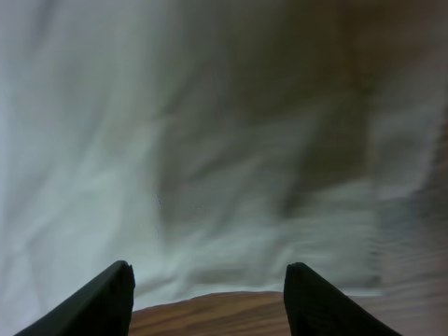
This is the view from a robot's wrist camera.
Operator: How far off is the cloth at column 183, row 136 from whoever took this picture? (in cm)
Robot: 11.8 cm.
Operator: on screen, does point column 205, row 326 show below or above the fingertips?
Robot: Below.
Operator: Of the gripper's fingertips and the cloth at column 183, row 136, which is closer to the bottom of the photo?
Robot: The gripper's fingertips.
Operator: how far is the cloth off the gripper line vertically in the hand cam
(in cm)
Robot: Up 3.3 cm.
